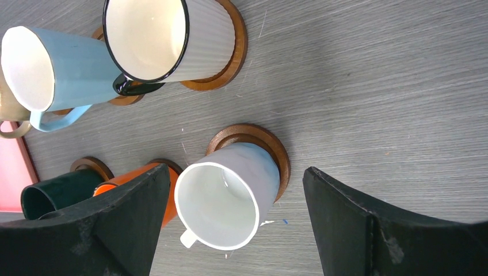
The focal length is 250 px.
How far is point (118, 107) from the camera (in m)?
0.373
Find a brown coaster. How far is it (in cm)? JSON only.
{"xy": [241, 132], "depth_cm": 29.5}
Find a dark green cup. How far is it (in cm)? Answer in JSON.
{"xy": [63, 191], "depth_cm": 36.0}
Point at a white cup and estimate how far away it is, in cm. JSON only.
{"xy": [228, 185], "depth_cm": 31.3}
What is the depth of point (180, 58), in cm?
19.4
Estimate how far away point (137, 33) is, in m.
0.238
